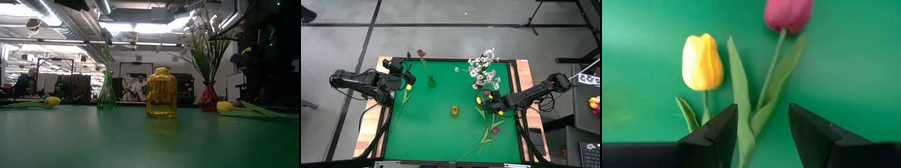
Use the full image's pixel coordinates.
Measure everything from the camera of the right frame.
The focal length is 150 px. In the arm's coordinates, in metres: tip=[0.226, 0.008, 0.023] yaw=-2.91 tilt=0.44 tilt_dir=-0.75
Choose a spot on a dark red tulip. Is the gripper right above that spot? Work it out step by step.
Dark red tulip: pixel (787, 13)
Going straight down, the gripper lands at: (770, 104)
Offset right in the image ≈ 0.016 m
Offset up in the image ≈ 0.070 m
Image right, in the arm's axes = (cos(yaw), sin(yaw)) = (cos(-2.91), sin(-2.91)) = (-0.973, -0.230)
Image up, in the arm's axes = (-sin(yaw), cos(yaw)) = (0.230, -0.973)
Move = offset right × image right + offset up × image up = 0.016 × (-0.973, -0.230) + 0.070 × (0.230, -0.973) = (0.001, -0.072) m
Goal = tip + move = (0.226, 0.008) + (0.001, -0.072) = (0.227, -0.064) m
Length of the move = √(0.001² + (-0.072)²) = 0.072 m
Lined up (within 0.02 m)? 0.072 ≥ 0.02, so no
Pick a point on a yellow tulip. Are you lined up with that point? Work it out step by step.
Yellow tulip: pixel (702, 62)
Going straight down, the gripper lands at: (770, 104)
Offset right in the image ≈ -0.056 m
Offset up in the image ≈ 0.036 m
Image right, in the arm's axes = (cos(yaw), sin(yaw)) = (cos(-2.91), sin(-2.91)) = (-0.973, -0.230)
Image up, in the arm's axes = (-sin(yaw), cos(yaw)) = (0.230, -0.973)
Move = offset right × image right + offset up × image up = -0.056 × (-0.973, -0.230) + 0.036 × (0.230, -0.973) = (0.063, -0.022) m
Goal = tip + move = (0.226, 0.008) + (0.063, -0.022) = (0.289, -0.014) m
Length of the move = √(0.063² + (-0.022)²) = 0.067 m
Lined up (within 0.02 m)? 0.067 ≥ 0.02, so no
